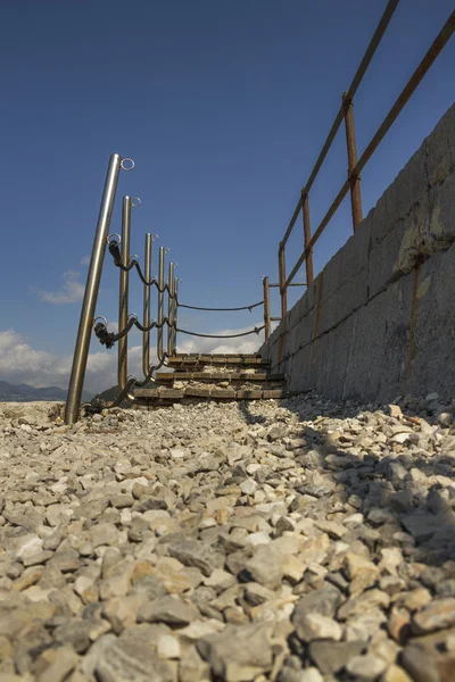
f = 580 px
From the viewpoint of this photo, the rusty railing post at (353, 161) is 3.69 meters away.
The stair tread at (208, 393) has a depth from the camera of 4.57 meters.
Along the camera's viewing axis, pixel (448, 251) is 2.67 meters out.
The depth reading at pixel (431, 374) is 2.71 meters.
